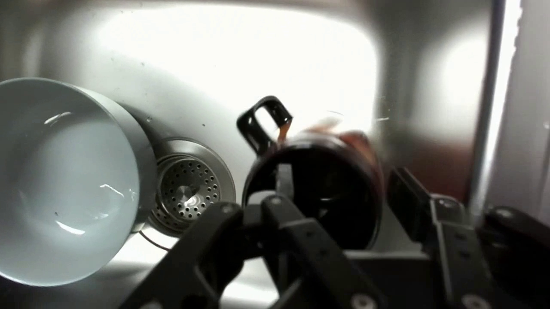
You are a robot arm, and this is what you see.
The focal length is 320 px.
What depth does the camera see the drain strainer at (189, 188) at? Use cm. 30.9 centimetres
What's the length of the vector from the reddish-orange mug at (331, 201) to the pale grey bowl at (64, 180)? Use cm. 28.6 centimetres
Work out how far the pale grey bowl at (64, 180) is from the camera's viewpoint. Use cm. 32.2 centimetres
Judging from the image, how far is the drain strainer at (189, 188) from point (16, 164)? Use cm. 17.6 centimetres
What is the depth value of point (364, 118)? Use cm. 27.9 centimetres
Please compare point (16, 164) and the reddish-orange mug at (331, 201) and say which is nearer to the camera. the reddish-orange mug at (331, 201)
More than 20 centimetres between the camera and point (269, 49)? yes
